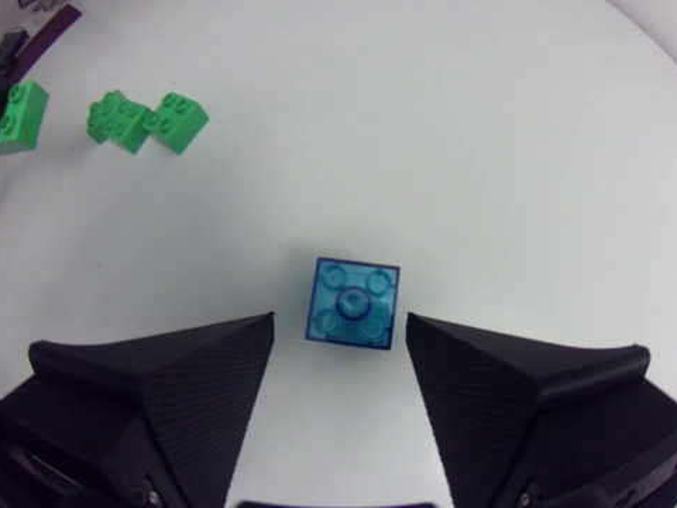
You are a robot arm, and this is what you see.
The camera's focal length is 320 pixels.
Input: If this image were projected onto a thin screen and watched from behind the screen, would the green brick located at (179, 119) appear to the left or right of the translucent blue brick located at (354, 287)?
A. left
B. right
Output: B
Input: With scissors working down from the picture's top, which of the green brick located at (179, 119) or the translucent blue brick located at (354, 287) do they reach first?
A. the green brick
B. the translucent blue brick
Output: A
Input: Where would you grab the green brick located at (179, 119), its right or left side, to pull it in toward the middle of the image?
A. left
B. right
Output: B
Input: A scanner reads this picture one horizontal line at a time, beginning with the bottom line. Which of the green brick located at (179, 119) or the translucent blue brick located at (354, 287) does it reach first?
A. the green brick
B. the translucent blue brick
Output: B
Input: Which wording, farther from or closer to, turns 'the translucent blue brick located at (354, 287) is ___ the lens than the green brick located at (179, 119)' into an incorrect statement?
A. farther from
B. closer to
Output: A
